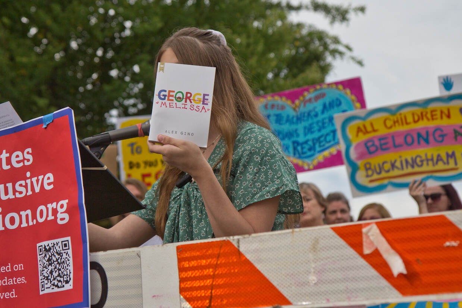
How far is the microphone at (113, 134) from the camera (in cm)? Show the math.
Edge pixels: (85, 145), (150, 126)
Real size parallel to the image plane ≈ 24.0 cm
Apparent size = sqrt((150 - 85)^2 + (145 - 126)^2) = 68 px
Focal length ≈ 590 px
Depth = focal length * real size / apparent size = 590 * 24.0 / 68 = 208.2 cm
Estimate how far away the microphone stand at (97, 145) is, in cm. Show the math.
Edge pixels: (89, 149), (109, 132)
Real size parallel to the image plane ≈ 9.5 cm
Apparent size = sqrt((109 - 89)^2 + (149 - 132)^2) = 26 px
Depth = focal length * real size / apparent size = 590 * 9.5 / 26 = 215.6 cm
